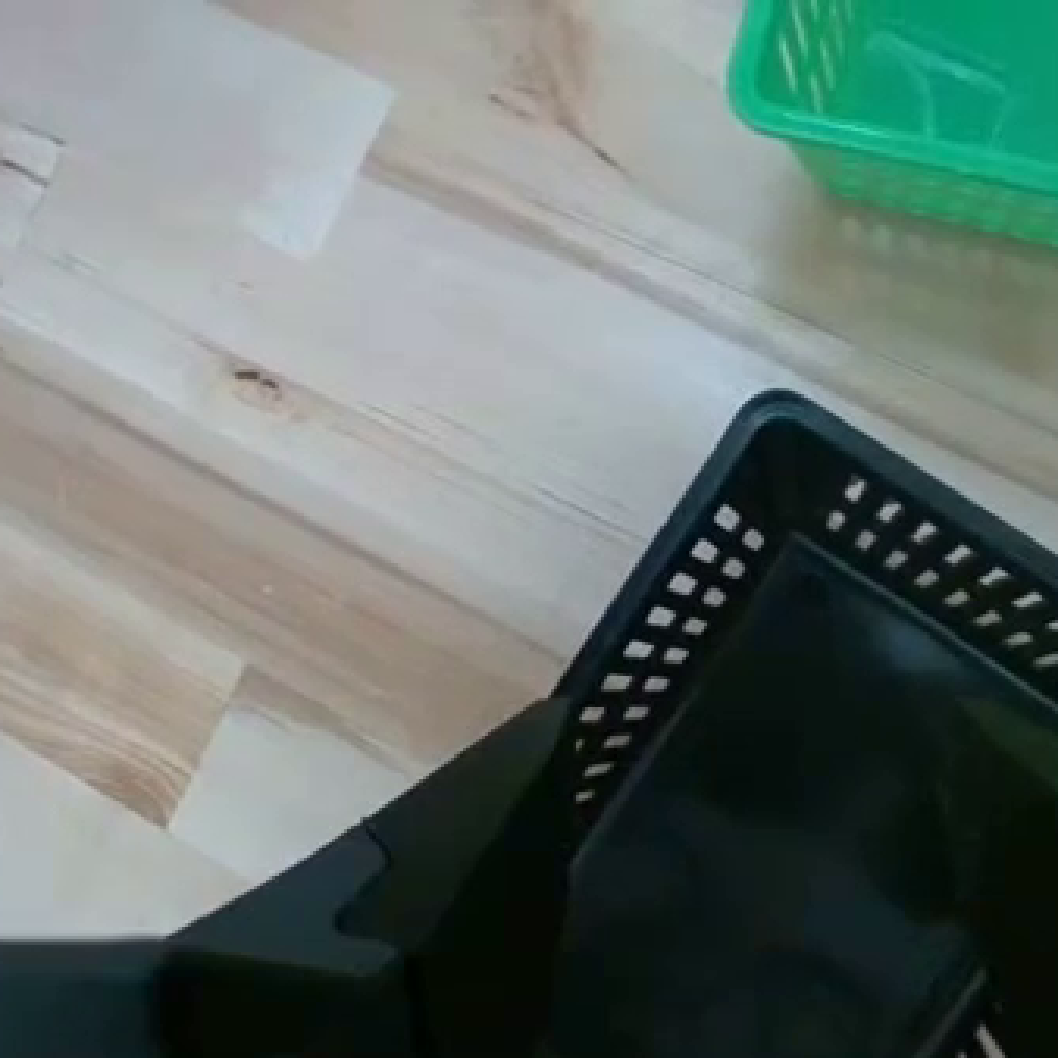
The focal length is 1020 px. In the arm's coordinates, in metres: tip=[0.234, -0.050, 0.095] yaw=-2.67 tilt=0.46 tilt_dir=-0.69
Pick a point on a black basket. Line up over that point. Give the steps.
Black basket: at (906, 737)
Where the gripper would land: (813, 690)
Error right in the picture ≈ 0.019 m
Error up in the picture ≈ -0.010 m
Picture right, in the arm's axes = (cos(yaw), sin(yaw)) = (cos(-2.67), sin(-2.67)) = (-0.891, -0.454)
Picture up, in the arm's axes = (-sin(yaw), cos(yaw)) = (0.454, -0.891)
Move = error right * picture right + error up * picture up = 0.019 * (-0.891, -0.454) + (-0.010) * (0.454, -0.891) = (-0.021, 0.000) m
New position = tip + move = (0.234, -0.050) + (-0.021, 0.000) = (0.213, -0.050) m
Distance to move = sqrt((-0.021)^2 + 0.000^2) = 0.021 m
Lined up before moving (within 0.02 m)? 0.021 >= 0.02, so no
